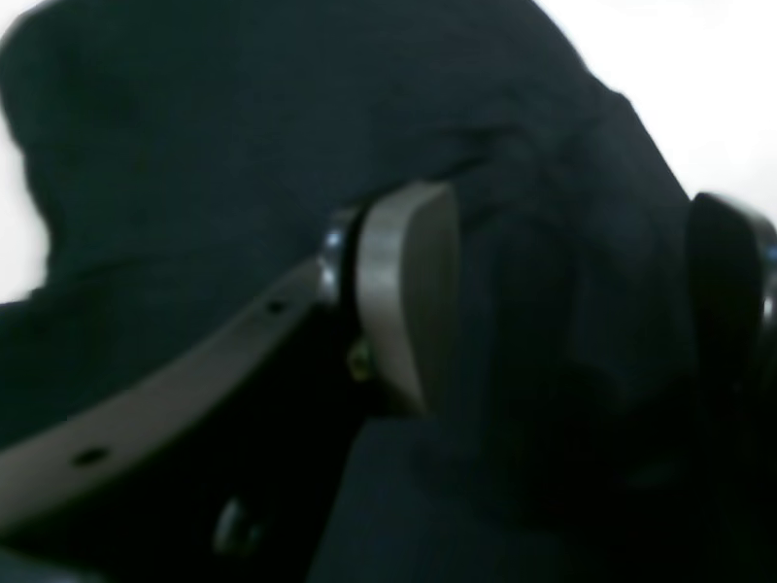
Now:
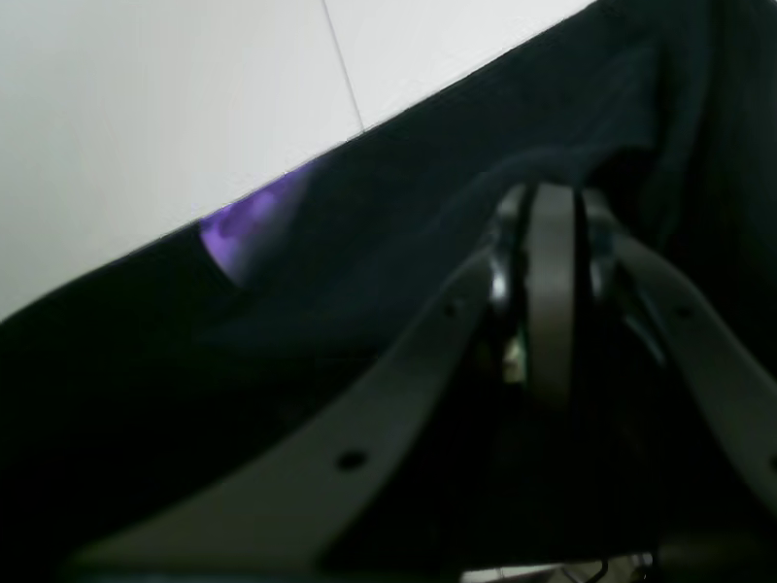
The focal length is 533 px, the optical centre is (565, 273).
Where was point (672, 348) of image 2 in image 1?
on the gripper
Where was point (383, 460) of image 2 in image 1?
on the gripper
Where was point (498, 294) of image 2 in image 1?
on the gripper
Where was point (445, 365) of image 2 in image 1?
on the gripper
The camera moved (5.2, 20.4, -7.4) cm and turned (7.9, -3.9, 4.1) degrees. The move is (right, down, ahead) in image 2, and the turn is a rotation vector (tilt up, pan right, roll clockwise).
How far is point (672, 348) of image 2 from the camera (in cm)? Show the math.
Same point in image 1: it moves with the camera, so can't triangulate
Depth ≈ 7.7 cm
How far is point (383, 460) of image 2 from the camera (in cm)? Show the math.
Same point in image 1: it moves with the camera, so can't triangulate
Depth ≈ 5.8 cm
